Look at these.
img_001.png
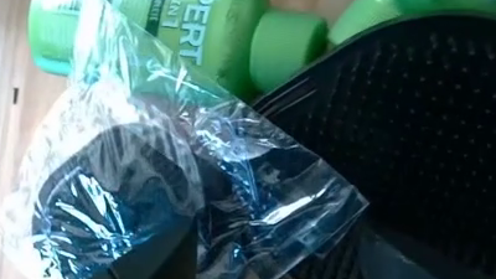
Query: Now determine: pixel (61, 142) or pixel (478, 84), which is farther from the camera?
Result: Pixel (61, 142).
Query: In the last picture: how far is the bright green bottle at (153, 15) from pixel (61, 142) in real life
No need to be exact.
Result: ~2 inches.
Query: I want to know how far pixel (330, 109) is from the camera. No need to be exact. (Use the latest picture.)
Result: ~4 inches.
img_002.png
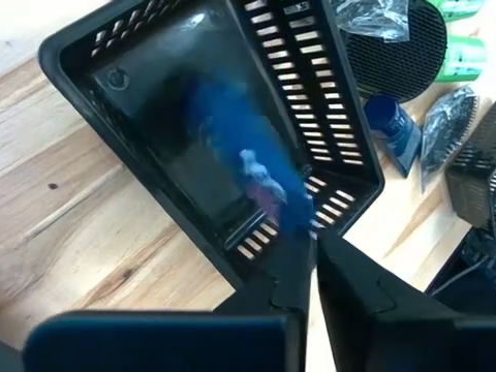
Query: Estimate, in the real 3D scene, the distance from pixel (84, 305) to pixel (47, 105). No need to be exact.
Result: ~4 inches.
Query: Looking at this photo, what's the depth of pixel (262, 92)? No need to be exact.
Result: ~8 inches.
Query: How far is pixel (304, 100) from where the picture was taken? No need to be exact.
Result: ~8 inches.
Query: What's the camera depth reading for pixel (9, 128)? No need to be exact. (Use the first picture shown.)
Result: ~7 inches.
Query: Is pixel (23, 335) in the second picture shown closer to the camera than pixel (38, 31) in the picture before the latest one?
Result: No.
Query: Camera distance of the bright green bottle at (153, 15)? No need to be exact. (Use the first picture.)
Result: ~5 inches.
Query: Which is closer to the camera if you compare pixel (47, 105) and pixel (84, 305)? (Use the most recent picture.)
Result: Pixel (47, 105).
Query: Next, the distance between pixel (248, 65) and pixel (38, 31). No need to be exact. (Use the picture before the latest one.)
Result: ~3 inches.
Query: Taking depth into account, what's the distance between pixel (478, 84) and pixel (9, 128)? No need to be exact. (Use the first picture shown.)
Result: ~7 inches.
